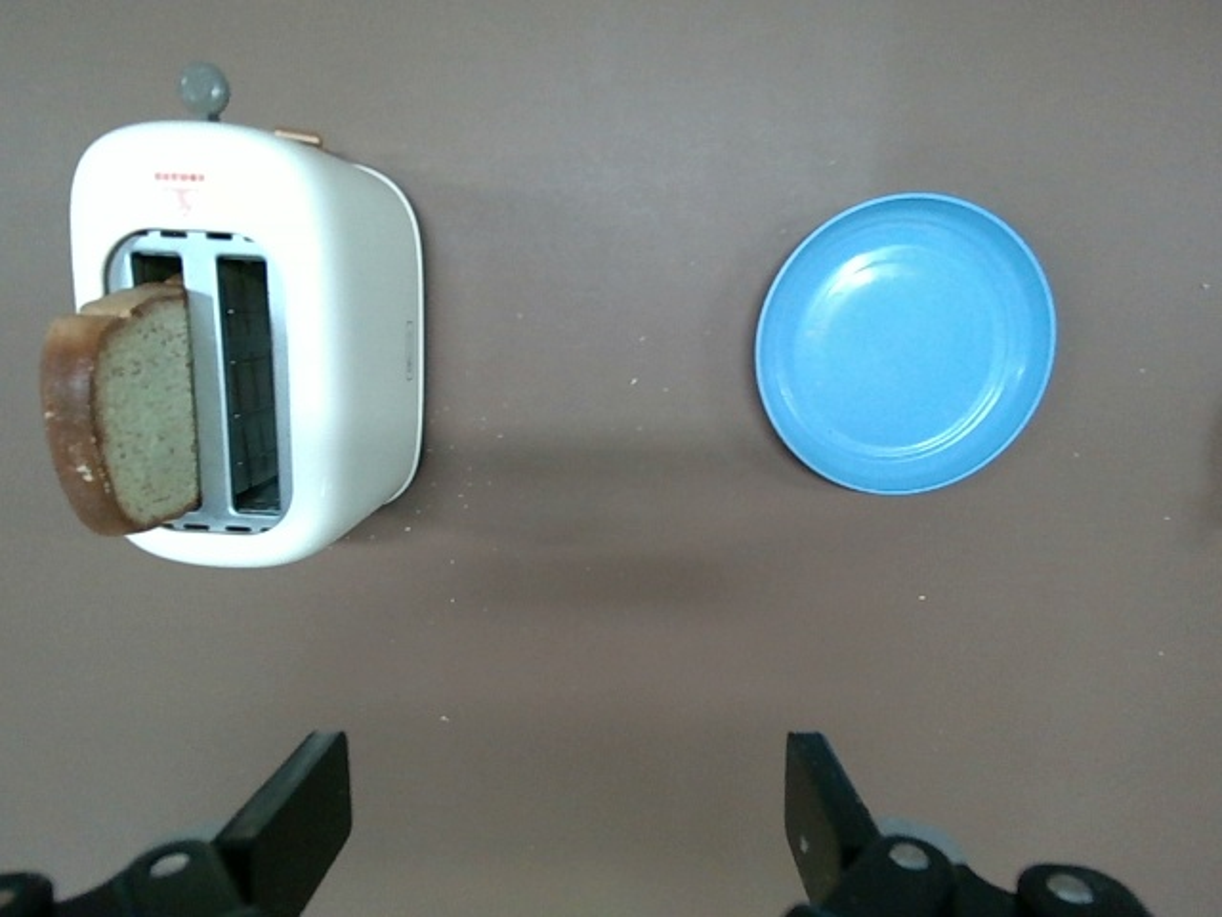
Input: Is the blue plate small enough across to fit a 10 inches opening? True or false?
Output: true
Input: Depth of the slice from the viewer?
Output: ~12.1 inches
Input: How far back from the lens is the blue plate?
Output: ~19.9 inches
